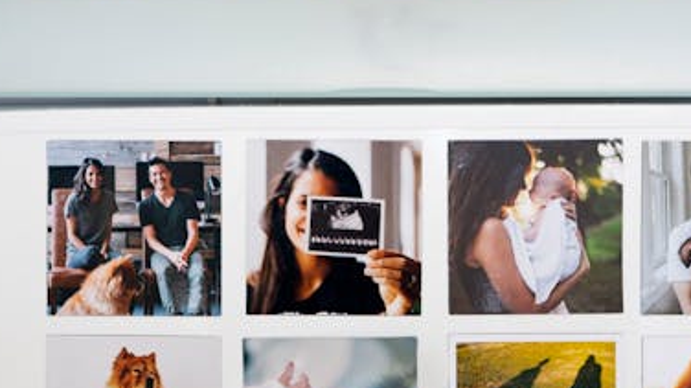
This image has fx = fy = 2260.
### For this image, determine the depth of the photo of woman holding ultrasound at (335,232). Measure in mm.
983

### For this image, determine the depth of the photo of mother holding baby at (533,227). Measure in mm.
989

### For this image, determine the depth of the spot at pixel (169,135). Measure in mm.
984

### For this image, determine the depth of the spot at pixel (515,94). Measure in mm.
1007

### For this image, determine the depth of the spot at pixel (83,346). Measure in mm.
989

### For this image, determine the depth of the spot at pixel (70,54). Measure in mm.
1004

